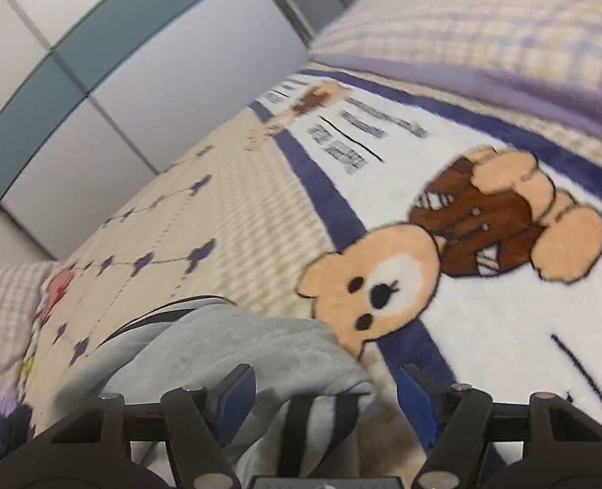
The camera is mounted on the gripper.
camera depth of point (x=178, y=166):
109.8 centimetres
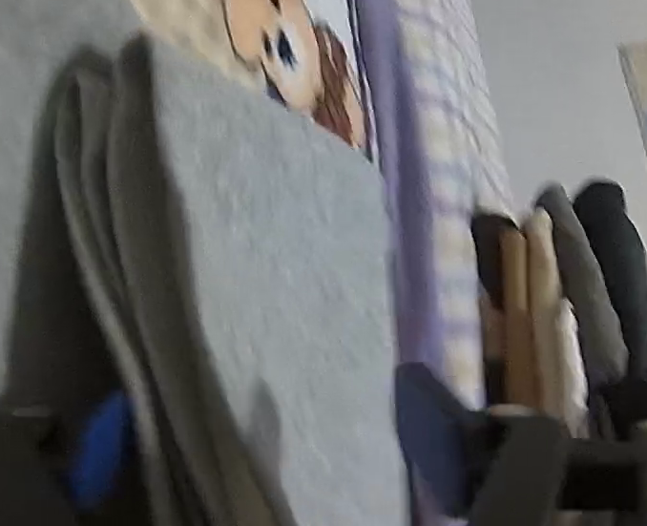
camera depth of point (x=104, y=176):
14.9 centimetres
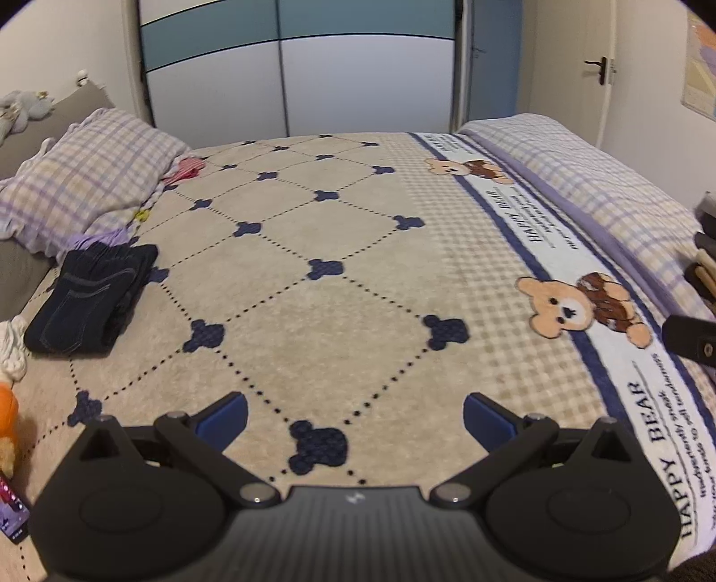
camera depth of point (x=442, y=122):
151.7 centimetres
